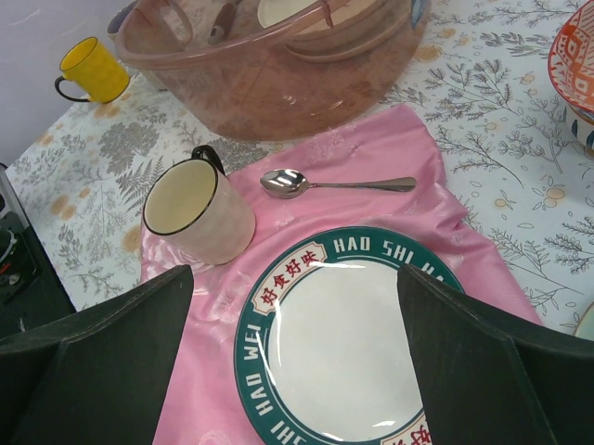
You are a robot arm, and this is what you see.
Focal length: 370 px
Query: From the camera's view, to reach the pale mug @ <192, 209>, which way must the red-patterned bowl @ <572, 51> travel horizontally?
Result: left
Query: To bring the lettered plate @ <325, 371> to the pale mug @ <192, 209>, should the robot move it toward the left or the right side of the image?
Result: left
Query: Using the red-patterned bowl @ <572, 51> as the anchor, which vertical direction in the image is the pale mug @ <192, 209>? Answer up or down.
Result: down
Query: Should the red-patterned bowl @ <572, 51> go down or up in the frame in order to reach the lettered plate @ <325, 371>?
Result: down
